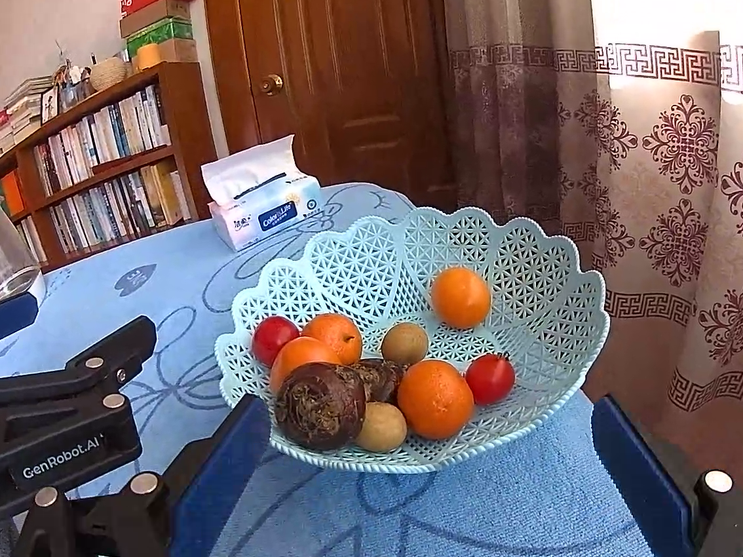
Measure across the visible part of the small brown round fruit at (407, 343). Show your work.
True span ≈ 2.6 cm
Opposite edges: (385, 336), (427, 350)
Apparent span = √((427 − 385)² + (350 − 336)²) = 44 px
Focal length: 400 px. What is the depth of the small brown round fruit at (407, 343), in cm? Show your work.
Depth = focal length × true span / apparent span = 400 × 2.6 / 44 = 23.6 cm
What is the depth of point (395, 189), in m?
1.36
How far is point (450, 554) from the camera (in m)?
0.14
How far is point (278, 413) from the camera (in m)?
0.17
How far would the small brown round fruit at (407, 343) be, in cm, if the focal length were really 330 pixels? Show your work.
Depth = focal length × true span / apparent span = 330 × 2.6 / 44 = 19.5 cm
